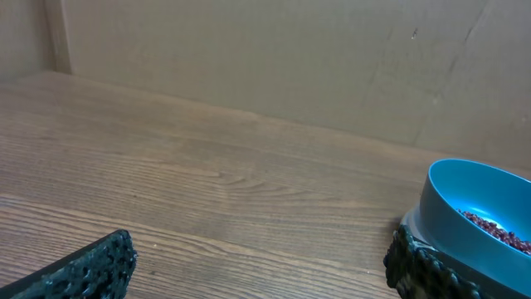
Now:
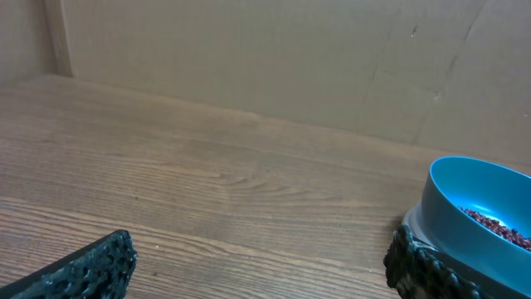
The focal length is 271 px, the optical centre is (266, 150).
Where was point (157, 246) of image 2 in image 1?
[155, 245]
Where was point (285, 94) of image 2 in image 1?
[285, 94]
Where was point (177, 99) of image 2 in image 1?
[177, 97]
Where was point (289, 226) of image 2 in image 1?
[288, 226]
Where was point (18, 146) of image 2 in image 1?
[16, 143]
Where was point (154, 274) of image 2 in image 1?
[152, 273]
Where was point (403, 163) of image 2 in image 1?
[402, 164]
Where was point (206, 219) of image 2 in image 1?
[204, 218]
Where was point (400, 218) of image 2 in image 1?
[398, 219]
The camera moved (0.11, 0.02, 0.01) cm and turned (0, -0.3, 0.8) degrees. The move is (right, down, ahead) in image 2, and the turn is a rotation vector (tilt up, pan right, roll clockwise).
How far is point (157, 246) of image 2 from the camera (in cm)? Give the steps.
Match in image 1: (155, 245)
Lens distortion: small
With the camera's turn undone = (155, 245) rotated by (0, 0.3, -0.8) degrees = (158, 246)
Shift in x = 158 - 157 = 1 px, too small to triangulate
Depth by eye ≈ 27.9 cm
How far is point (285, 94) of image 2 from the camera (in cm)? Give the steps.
Match in image 1: (285, 94)
Lens distortion: small
With the camera's turn undone = (285, 94) rotated by (0, 0.3, -0.8) degrees = (286, 94)
Shift in x = 286 - 285 = 1 px, too small to triangulate
Depth by eye ≈ 59.7 cm
